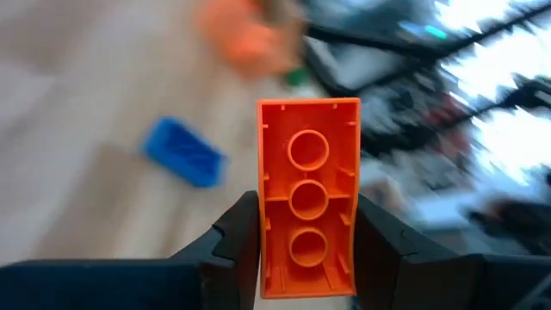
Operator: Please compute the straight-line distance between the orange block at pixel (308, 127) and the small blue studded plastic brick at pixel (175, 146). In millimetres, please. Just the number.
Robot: 159
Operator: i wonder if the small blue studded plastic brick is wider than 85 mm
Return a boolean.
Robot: false
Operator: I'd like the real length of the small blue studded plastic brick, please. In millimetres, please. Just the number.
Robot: 67
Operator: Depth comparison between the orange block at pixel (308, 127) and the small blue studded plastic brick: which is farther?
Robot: small blue studded plastic brick
